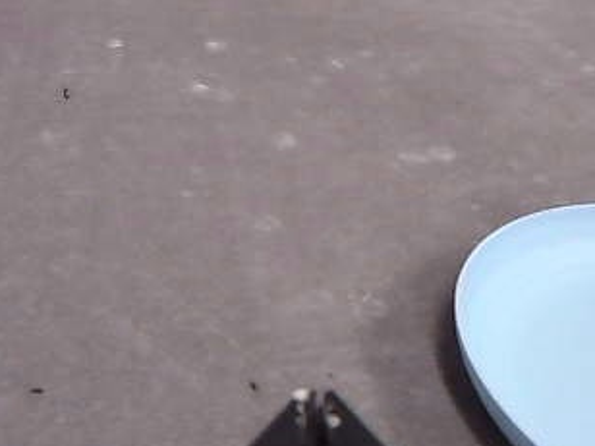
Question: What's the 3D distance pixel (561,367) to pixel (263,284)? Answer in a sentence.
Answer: Measured in 3D, the distance from pixel (561,367) to pixel (263,284) is 12.2 cm.

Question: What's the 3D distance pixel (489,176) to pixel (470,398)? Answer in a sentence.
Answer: Measured in 3D, the distance from pixel (489,176) to pixel (470,398) is 18.1 cm.

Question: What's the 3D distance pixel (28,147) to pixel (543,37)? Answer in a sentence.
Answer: Measured in 3D, the distance from pixel (28,147) to pixel (543,37) is 40.7 cm.

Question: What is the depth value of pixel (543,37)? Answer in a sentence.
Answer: The picture puts pixel (543,37) at a depth of 66.9 cm.

